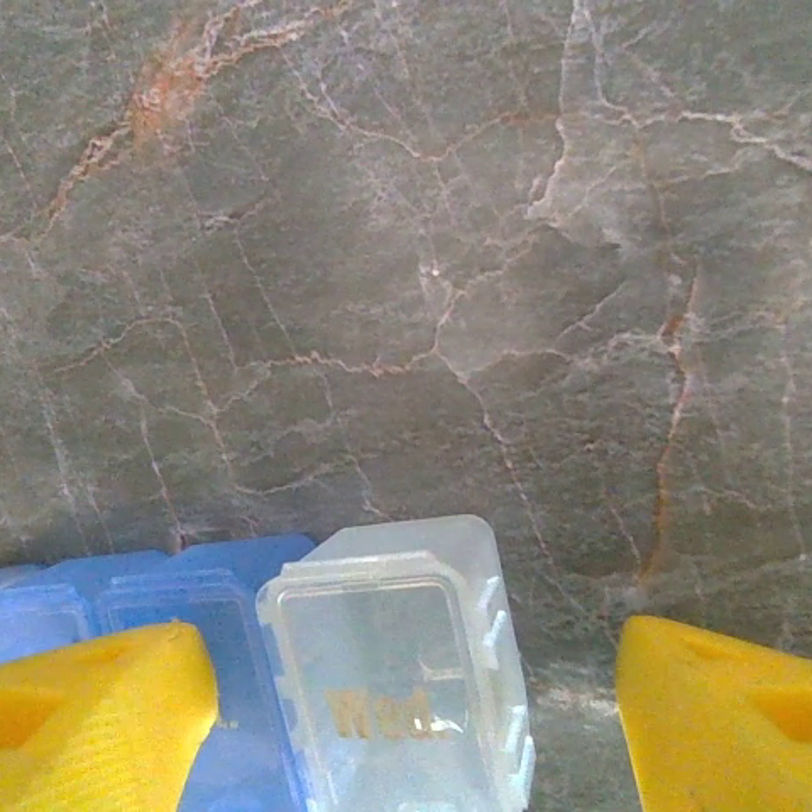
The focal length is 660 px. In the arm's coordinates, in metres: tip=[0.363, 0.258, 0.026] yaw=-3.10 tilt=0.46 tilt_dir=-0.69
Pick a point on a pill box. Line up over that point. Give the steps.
Pill box: pixel (381, 660)
Where the gripper would land: (408, 649)
Offset right in the image ≈ 0.001 m
Offset up in the image ≈ 0.006 m
Image right, in the arm's axes = (cos(yaw), sin(yaw)) = (cos(-3.10), sin(-3.10)) = (-0.999, -0.042)
Image up, in the arm's axes = (-sin(yaw), cos(yaw)) = (0.042, -0.999)
Move = offset right * image right + offset up * image up = 0.001 * (-0.999, -0.042) + 0.006 * (0.042, -0.999) = (-0.001, -0.006) m
Target = tip + move = (0.363, 0.258) + (-0.001, -0.006) = (0.362, 0.252) m
Distance to move = sqrt((-0.001)^2 + (-0.006)^2) = 0.006 m
Already lined up (within 0.02 m)? 0.006 < 0.02, so yes
